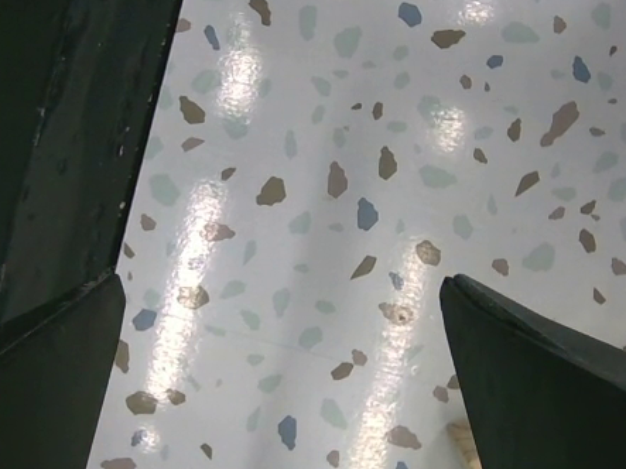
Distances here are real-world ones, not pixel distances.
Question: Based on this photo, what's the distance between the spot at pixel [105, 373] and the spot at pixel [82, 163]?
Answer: My estimate is 22.3 cm.

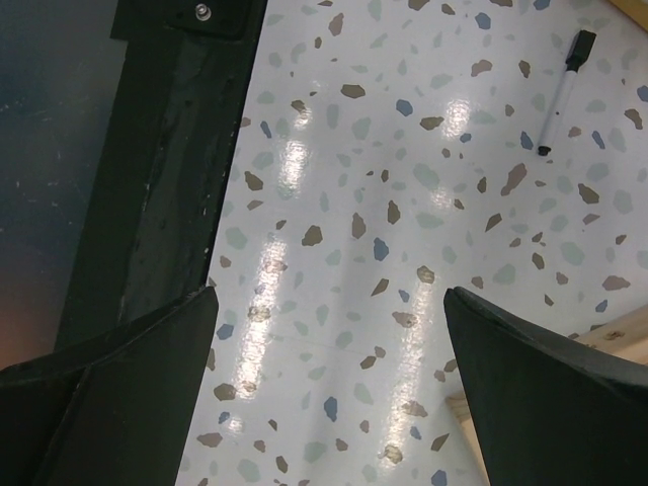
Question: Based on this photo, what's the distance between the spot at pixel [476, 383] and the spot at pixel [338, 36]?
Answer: My estimate is 31.7 cm.

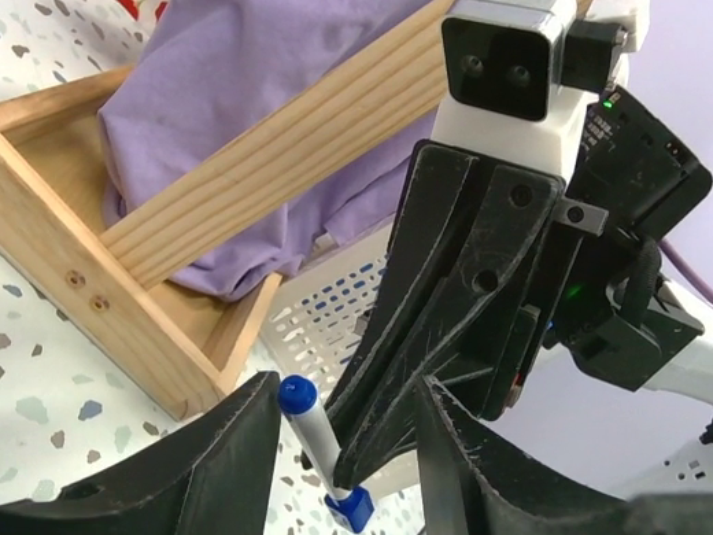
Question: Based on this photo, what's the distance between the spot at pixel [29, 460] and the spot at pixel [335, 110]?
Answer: My estimate is 25.9 cm.

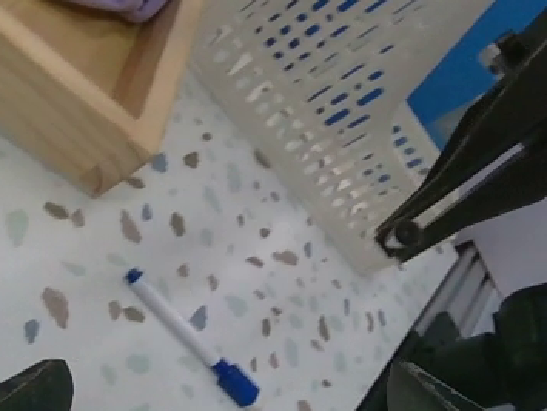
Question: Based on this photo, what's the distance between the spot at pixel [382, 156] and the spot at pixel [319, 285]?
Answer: My estimate is 11.0 cm.

